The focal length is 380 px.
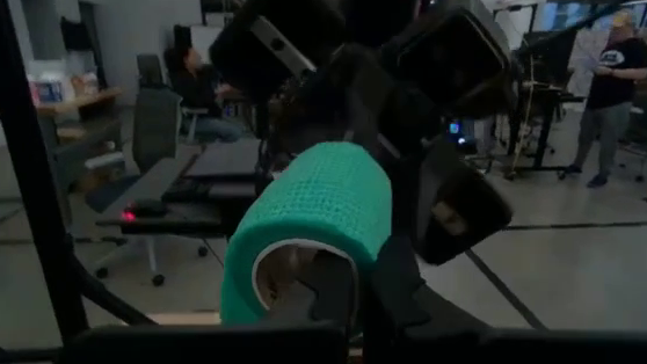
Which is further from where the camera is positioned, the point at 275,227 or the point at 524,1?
the point at 524,1

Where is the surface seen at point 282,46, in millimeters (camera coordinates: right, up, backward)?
(-21, 69, -190)

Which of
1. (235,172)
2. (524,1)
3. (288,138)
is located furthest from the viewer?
(524,1)

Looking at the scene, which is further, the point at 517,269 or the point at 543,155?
the point at 543,155

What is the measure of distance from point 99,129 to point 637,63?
4509mm

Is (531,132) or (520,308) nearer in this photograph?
(520,308)

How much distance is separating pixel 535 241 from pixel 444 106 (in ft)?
10.096

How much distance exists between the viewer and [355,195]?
0.353 ft

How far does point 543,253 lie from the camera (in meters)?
2.710

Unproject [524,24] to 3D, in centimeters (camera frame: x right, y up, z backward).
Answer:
(248.4, 194.4, -469.9)

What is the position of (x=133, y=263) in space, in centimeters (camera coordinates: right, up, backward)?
(-118.1, -50.9, -226.2)

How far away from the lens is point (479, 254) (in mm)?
2671

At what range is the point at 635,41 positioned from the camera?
10.693 ft

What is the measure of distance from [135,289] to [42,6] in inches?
139.36

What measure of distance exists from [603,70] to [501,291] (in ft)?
8.046

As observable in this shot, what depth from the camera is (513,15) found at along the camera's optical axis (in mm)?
4738

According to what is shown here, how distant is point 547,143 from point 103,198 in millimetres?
4343

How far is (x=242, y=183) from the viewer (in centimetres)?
106.7

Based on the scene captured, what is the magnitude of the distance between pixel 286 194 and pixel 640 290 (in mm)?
3027

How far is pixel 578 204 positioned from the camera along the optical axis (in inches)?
139.04

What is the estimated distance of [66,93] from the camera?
236.2cm

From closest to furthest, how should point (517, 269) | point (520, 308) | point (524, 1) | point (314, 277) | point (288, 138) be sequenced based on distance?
point (314, 277) < point (288, 138) < point (520, 308) < point (517, 269) < point (524, 1)

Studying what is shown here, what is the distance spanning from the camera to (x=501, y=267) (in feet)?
8.279
